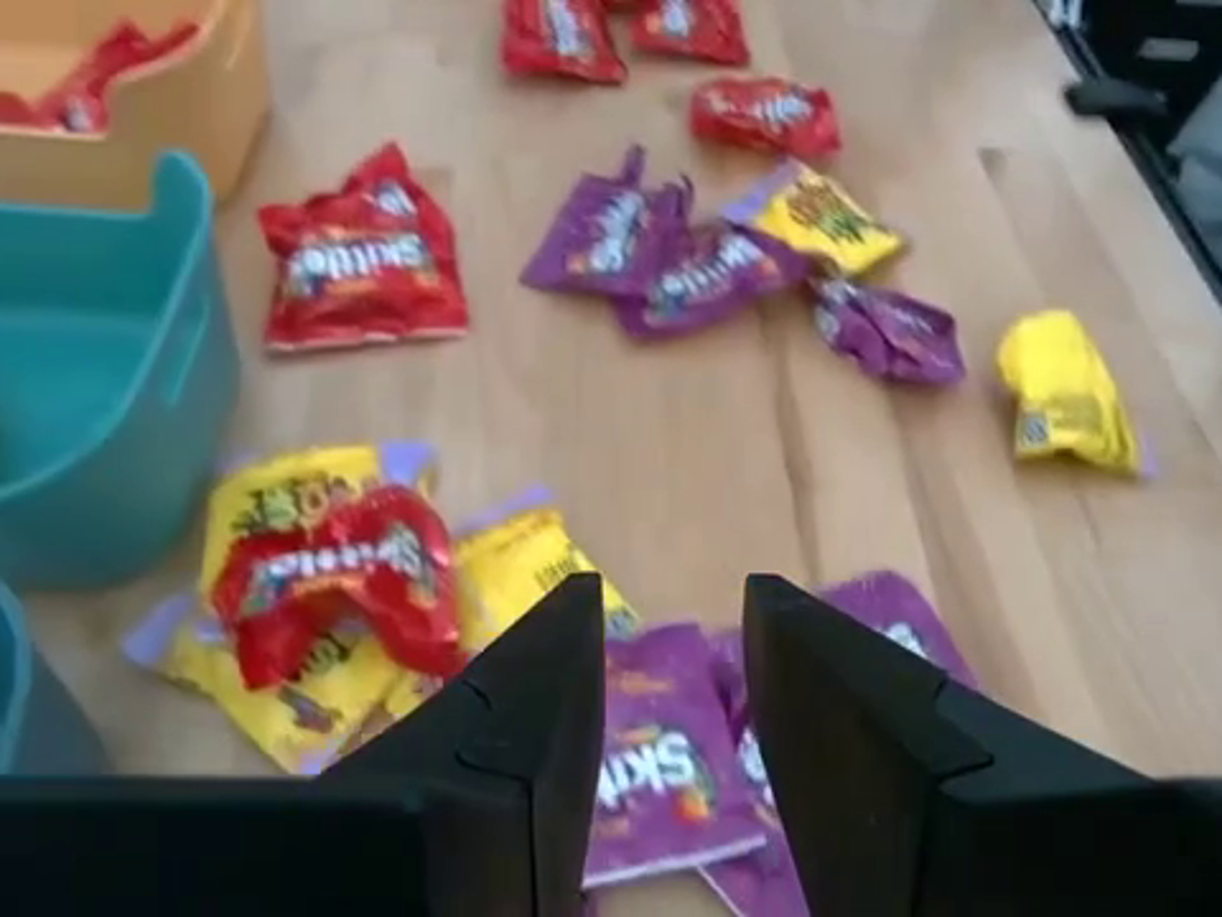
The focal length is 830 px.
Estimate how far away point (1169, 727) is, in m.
0.276
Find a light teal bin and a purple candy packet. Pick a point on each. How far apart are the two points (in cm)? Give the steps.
Light teal bin: pixel (77, 294), depth: about 32.2 cm
Purple candy packet: pixel (887, 329), depth: about 34.6 cm
Offset across the image: about 32.6 cm
Depth offset = 34.6 - 32.2 = 2.4 cm
Total distance = sqrt(offset across the image^2 + depth offset^2) = sqrt(32.6^2 + 2.4^2) = 32.7 cm
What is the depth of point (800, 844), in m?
0.085
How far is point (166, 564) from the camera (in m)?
0.278
